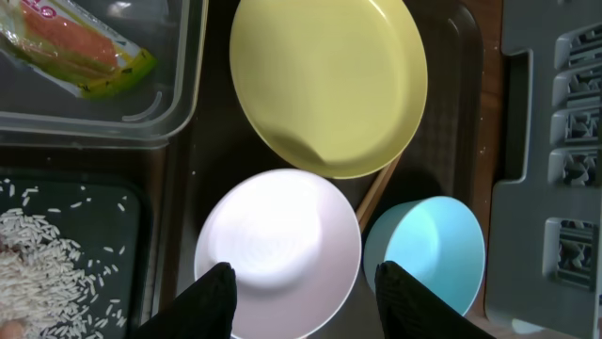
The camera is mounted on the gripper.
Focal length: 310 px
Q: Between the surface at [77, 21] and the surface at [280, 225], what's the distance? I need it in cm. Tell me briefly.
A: About 19.1 centimetres.
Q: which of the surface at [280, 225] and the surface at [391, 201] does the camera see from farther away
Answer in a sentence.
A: I think the surface at [391, 201].
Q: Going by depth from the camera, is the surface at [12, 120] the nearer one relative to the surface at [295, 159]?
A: yes
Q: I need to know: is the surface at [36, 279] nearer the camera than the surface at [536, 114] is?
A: yes
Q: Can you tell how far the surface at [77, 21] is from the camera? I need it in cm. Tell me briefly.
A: Roughly 18.0 centimetres from the viewpoint.
